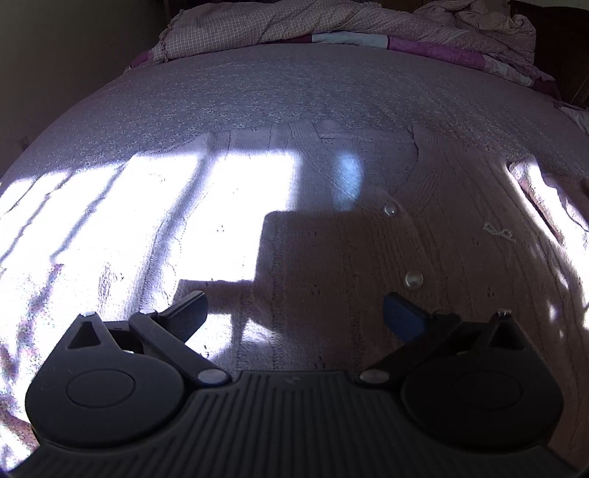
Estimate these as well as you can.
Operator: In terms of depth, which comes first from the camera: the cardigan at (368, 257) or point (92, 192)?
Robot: The cardigan at (368, 257)
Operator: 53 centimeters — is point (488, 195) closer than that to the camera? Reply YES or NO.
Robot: YES
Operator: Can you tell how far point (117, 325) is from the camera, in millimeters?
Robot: 85 millimeters
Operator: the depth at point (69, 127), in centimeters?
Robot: 45.2 centimeters
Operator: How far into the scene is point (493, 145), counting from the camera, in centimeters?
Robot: 33.9 centimeters
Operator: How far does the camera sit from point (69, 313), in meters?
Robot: 0.167 meters
